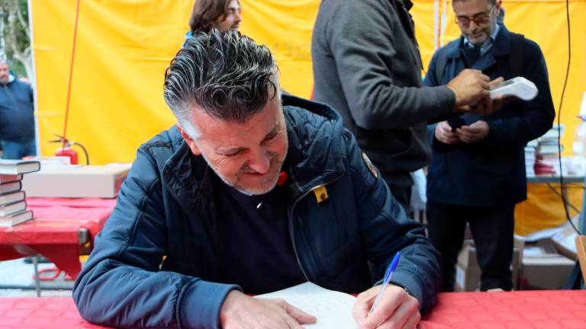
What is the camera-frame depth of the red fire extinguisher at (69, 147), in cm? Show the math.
Edge pixels: (49, 141), (89, 158)
Physical size parallel to the image plane ≈ 25.6 cm
Size in the image = √((89 - 49)² + (158 - 141)²) = 43 px
Focal length ≈ 490 px
Depth = focal length × physical size / size in the image = 490 × 25.6 / 43 = 291.7 cm
